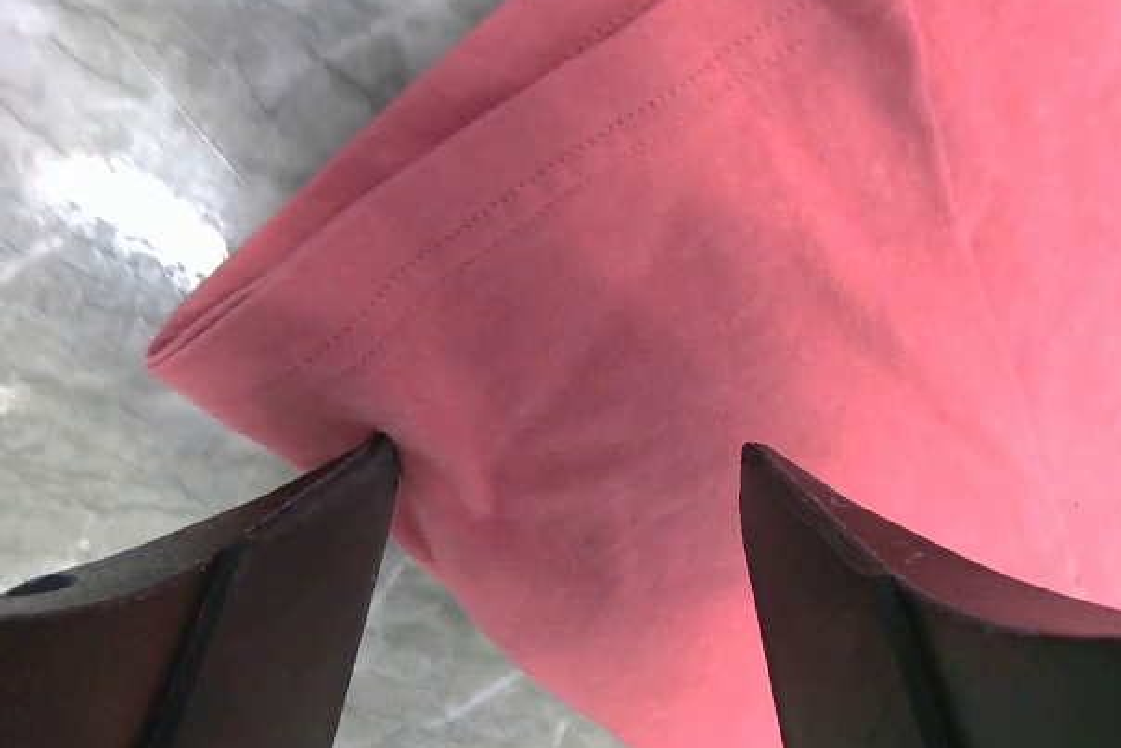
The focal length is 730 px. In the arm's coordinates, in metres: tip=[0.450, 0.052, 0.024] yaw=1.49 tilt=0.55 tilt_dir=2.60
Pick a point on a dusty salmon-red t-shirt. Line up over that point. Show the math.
Dusty salmon-red t-shirt: at (745, 199)
Where the gripper would land: (553, 435)
Offset right in the picture ~ 0.040 m
Offset up in the picture ~ 0.049 m
Picture right, in the arm's axes = (cos(yaw), sin(yaw)) = (cos(1.49), sin(1.49)) = (0.081, 0.997)
Picture up, in the arm's axes = (-sin(yaw), cos(yaw)) = (-0.997, 0.081)
Move = offset right * picture right + offset up * picture up = 0.040 * (0.081, 0.997) + 0.049 * (-0.997, 0.081) = (-0.046, 0.044) m
New position = tip + move = (0.450, 0.052) + (-0.046, 0.044) = (0.404, 0.096) m
Distance to move = sqrt((-0.046)**2 + 0.044**2) = 0.064 m
Already lined up (within 0.02 m)? 0.064 >= 0.02, so no
